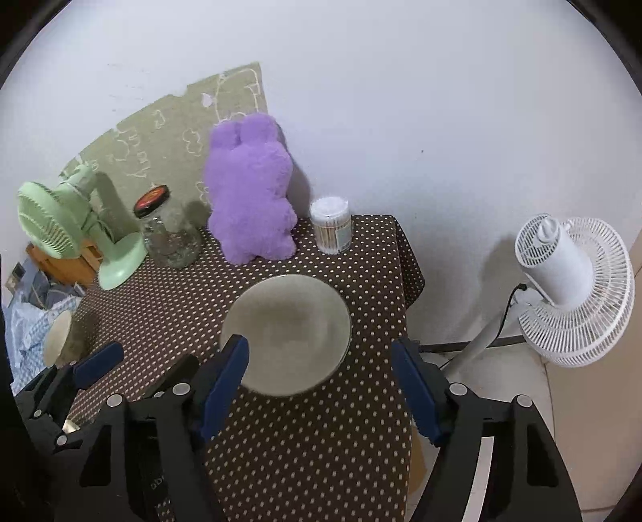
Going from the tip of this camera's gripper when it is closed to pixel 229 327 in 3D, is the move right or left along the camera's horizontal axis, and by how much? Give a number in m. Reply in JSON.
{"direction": "left", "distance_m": 0.091}

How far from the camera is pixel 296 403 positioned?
238 mm

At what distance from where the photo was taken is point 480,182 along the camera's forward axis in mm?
345

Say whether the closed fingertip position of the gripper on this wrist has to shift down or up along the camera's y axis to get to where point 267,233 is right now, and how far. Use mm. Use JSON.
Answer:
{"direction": "up", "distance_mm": 93}

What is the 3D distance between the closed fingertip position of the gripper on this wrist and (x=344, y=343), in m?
0.082

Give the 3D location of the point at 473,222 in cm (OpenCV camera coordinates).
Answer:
(30.5, -10.4, 41.4)

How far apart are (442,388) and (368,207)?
38.5 centimetres

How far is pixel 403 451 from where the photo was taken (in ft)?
0.621

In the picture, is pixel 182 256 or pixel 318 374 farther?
pixel 182 256

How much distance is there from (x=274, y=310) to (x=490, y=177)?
413mm

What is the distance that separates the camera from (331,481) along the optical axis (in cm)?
17.9

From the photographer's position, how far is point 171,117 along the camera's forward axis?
29.9cm

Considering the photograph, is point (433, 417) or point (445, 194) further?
point (445, 194)

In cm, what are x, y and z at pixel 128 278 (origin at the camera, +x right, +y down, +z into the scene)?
(-40.9, 0.6, 41.5)

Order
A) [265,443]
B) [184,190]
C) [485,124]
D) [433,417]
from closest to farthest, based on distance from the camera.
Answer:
[433,417] → [265,443] → [485,124] → [184,190]

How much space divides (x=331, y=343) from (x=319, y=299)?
4.7 centimetres

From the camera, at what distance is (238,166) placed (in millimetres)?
296

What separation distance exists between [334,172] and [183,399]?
0.380 metres

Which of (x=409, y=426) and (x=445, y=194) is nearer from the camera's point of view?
(x=409, y=426)

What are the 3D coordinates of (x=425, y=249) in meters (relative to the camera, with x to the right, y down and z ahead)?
(0.223, -0.054, 0.484)

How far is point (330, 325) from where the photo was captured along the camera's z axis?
0.769ft

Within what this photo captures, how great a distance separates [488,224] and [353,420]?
440mm

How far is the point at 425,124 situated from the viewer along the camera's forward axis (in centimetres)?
29.2

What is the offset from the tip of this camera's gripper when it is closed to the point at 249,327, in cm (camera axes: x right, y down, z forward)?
(-7.4, 1.8, 11.8)

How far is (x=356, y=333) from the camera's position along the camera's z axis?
0.931 ft

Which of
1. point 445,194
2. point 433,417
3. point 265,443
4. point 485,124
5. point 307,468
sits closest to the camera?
point 433,417

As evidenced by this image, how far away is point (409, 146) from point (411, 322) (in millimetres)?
544
